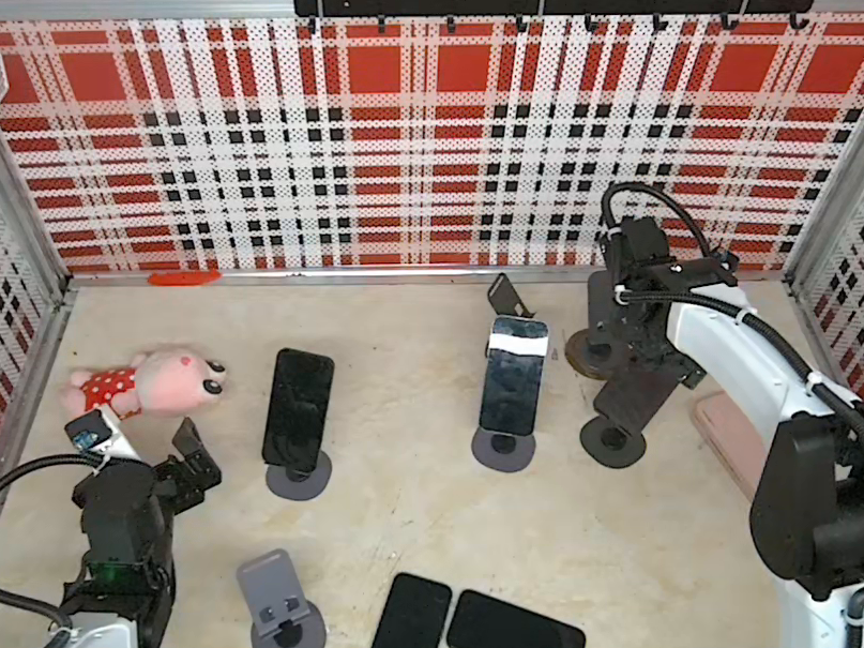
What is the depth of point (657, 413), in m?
0.96
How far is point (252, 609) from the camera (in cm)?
82.0
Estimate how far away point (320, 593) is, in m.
0.91
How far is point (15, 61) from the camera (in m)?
0.98
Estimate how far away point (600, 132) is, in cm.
109.5
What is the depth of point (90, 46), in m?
0.98
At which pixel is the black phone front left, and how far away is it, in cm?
(411, 618), 88.3 cm
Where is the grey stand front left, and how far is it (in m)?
(287, 637), 0.873 m
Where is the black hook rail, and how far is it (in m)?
(588, 3), 0.893 m
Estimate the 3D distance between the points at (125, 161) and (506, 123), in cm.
53.9
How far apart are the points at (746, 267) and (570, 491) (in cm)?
52.6
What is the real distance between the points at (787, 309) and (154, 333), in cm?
96.7
